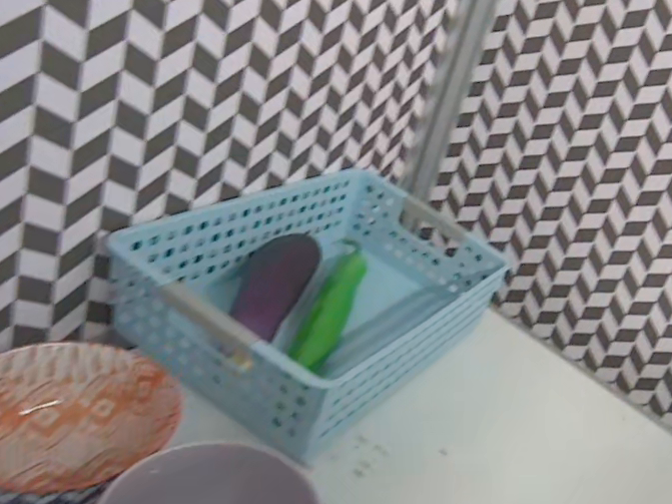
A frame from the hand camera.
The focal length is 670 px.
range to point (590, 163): 69.8 cm
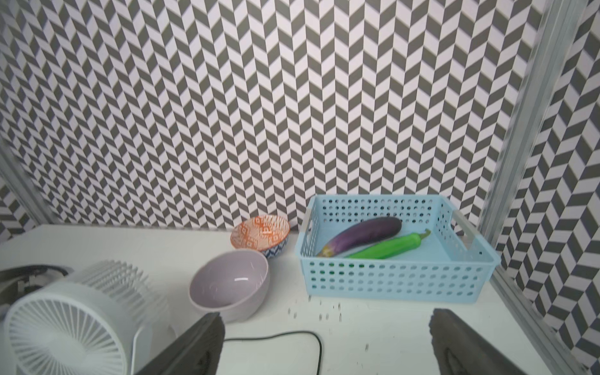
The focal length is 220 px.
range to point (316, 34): 37.3 cm
